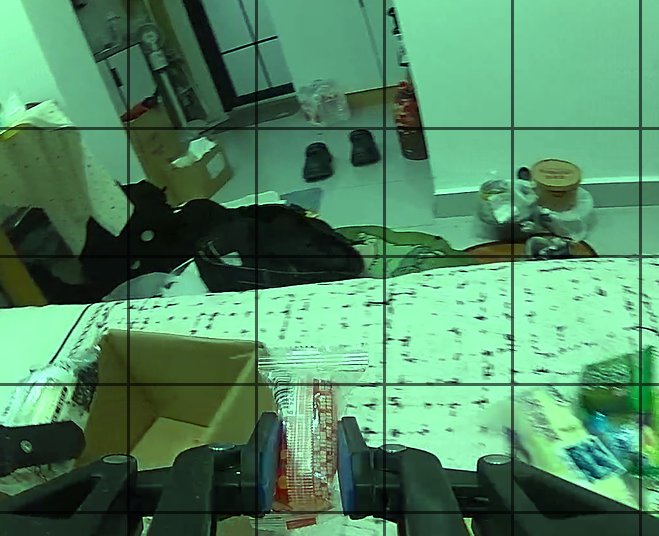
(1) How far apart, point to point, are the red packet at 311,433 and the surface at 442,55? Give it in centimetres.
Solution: About 121.0 cm apart.
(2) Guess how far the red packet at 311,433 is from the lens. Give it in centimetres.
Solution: About 12.7 cm.
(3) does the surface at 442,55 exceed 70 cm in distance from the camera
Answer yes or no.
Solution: yes
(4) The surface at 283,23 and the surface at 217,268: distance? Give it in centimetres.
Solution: 177.4 cm or so.
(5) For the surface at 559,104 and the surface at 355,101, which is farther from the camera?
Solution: That would be the surface at 355,101.
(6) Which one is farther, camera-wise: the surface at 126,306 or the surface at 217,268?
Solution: The surface at 217,268.
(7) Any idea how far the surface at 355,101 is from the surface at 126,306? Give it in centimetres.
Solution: Around 212.8 cm, point to point.
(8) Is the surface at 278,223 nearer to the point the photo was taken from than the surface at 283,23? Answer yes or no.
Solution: yes
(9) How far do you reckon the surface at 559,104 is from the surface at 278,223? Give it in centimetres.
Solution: ~80.5 cm
